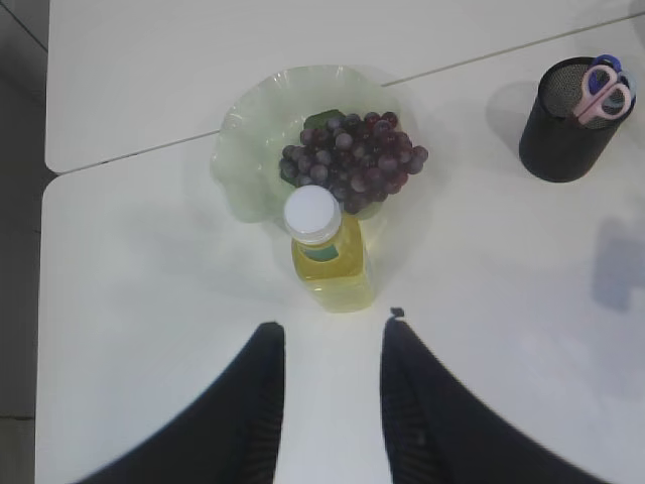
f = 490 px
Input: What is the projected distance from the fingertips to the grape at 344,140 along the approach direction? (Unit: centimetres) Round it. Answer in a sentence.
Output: To be level with the grape at 344,140, the gripper must still advance 41cm.
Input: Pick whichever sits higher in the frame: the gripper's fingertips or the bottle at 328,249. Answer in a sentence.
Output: The bottle at 328,249 is higher in the frame.
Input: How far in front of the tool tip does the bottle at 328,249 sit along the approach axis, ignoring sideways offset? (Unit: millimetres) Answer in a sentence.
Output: Projected onto the approach axis, the distance from the fingertips to the bottle at 328,249 comes to 249mm.
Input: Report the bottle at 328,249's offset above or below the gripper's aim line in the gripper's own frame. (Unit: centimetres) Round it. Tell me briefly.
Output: Move 8cm down.
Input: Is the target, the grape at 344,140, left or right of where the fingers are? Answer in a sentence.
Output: With respect to the fingers, the grape at 344,140 is located on the right.
